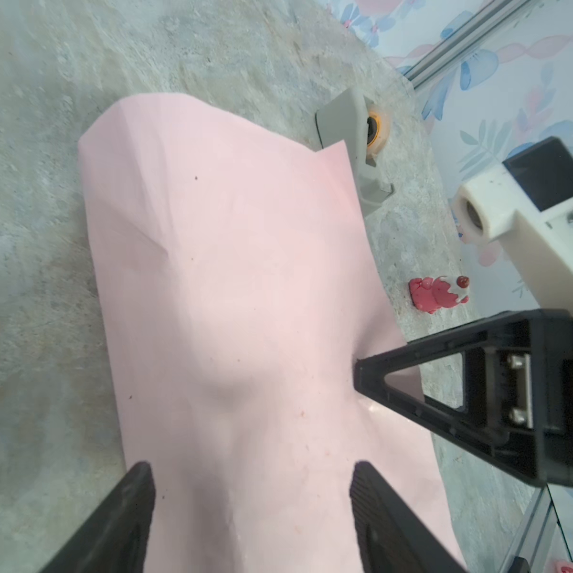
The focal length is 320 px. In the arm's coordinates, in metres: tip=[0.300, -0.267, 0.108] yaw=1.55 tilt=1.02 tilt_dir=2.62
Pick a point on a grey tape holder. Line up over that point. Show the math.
Grey tape holder: pixel (350, 130)
Spot straight below the gripper: (216, 466)
Error right in the image ≈ 0.165 m
Error up in the image ≈ 0.278 m
Image right, in the arm's axes = (cos(yaw), sin(yaw)) = (cos(1.55), sin(1.55)) = (0.021, 1.000)
Image up, in the arm's axes = (-sin(yaw), cos(yaw)) = (-1.000, 0.021)
Move = error right × image right + error up × image up = 0.165 × (0.021, 1.000) + 0.278 × (-1.000, 0.021) = (-0.275, 0.171) m
Goal = tip + move = (0.300, -0.267) + (-0.275, 0.171) = (0.025, -0.096) m
Length of the move = √((-0.275)² + 0.171²) = 0.324 m
Lined up to begin with (within 0.02 m)? 0.324 ≥ 0.02, so no
